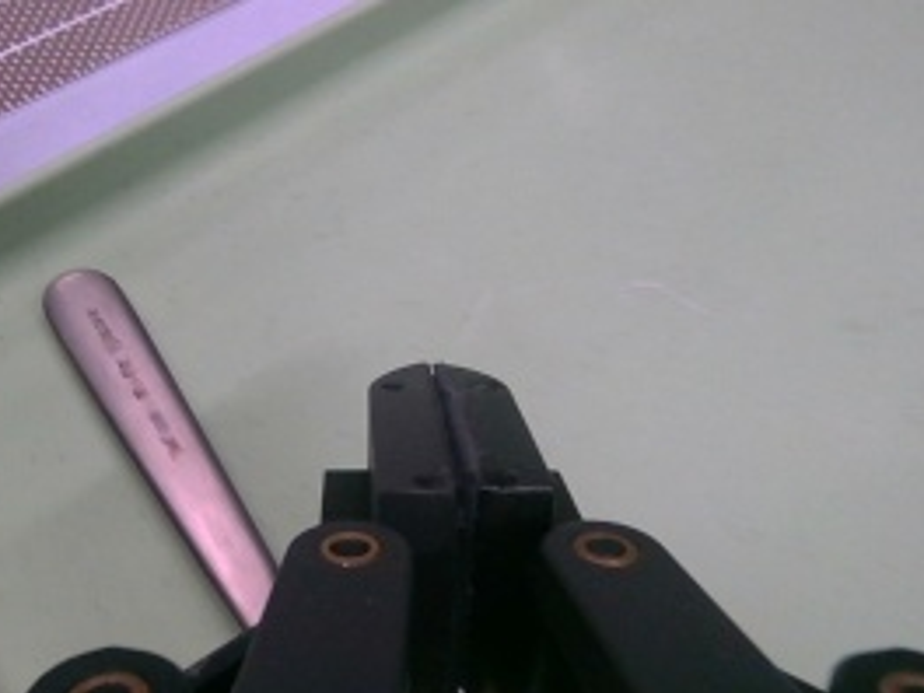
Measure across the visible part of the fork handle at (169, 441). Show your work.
Real size ≈ 1.1 cm
Edge pixels: (139, 460), (199, 424)
Size in the image = √((199 − 139)² + (460 − 424)²) = 70 px
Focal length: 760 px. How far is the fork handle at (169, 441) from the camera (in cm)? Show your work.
Depth = focal length × real size ÷ size in the image = 760 × 1.1 ÷ 70 = 11.9 cm
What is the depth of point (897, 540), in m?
0.14
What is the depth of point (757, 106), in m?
0.18
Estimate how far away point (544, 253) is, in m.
0.15
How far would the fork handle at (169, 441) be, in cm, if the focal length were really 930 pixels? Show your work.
Depth = focal length × real size ÷ size in the image = 930 × 1.1 ÷ 70 = 14.6 cm
